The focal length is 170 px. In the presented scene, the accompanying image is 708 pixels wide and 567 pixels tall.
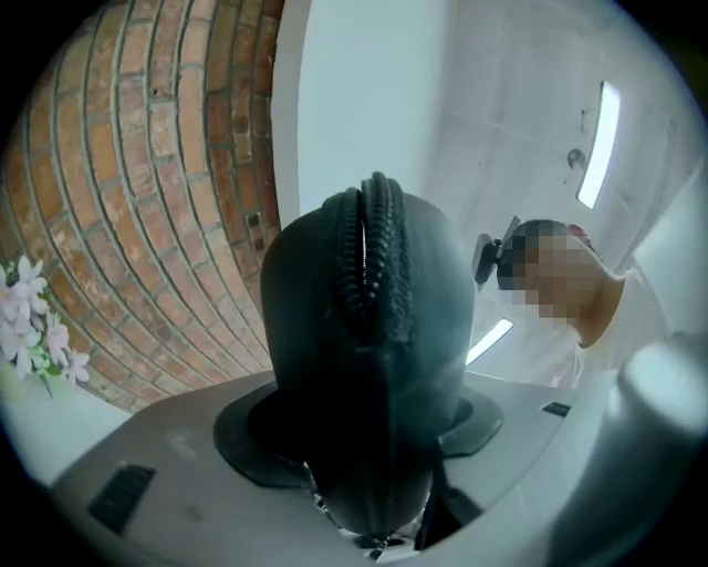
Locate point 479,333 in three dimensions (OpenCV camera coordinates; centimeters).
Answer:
(171.7, 70.4, 198.8)

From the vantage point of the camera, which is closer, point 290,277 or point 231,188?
point 290,277

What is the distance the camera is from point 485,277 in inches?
11.42

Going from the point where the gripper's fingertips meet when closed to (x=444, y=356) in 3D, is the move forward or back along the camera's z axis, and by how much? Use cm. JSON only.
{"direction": "back", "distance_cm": 5.3}

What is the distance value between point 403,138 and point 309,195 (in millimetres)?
665

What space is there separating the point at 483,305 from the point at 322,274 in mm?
2340

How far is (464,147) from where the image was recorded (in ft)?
4.05

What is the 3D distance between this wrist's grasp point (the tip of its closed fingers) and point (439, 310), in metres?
0.07

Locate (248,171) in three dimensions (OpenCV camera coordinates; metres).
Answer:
(-0.267, -0.278, 0.327)

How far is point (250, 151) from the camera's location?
0.997 ft

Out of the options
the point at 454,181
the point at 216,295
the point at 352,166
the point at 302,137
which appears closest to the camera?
the point at 302,137

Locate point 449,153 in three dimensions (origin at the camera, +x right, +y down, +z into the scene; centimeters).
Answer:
(95.6, -134.0, 133.7)

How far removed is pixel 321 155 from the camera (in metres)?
0.34

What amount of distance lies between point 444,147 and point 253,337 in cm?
219.0

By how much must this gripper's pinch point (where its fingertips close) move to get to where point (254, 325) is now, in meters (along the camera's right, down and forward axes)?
(-0.381, 0.099, 0.444)

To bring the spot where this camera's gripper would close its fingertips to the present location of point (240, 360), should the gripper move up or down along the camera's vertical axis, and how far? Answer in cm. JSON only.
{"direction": "down", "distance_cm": 24.1}

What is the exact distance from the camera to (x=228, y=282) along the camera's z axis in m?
0.41

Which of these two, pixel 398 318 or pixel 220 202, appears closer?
pixel 398 318

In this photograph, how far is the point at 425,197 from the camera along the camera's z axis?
1.74 meters

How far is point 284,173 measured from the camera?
0.34 m

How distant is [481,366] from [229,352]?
9.572ft

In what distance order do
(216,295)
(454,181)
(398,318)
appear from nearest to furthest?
(398,318), (216,295), (454,181)

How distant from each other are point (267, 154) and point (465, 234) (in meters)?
2.04

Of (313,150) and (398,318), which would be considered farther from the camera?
(313,150)

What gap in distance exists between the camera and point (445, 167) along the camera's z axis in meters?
1.45

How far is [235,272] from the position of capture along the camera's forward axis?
0.42 metres

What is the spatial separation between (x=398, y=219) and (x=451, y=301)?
36mm
